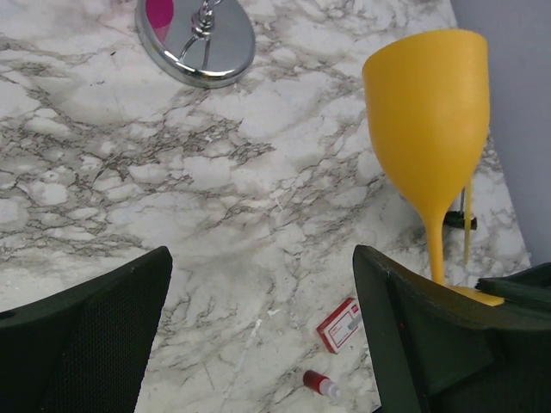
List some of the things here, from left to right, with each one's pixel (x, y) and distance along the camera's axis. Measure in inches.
1. round chrome lamp base: [207, 45], 16.0 in
2. small red bottle: [320, 384], 15.1 in
3. red and white box: [346, 319], 17.3 in

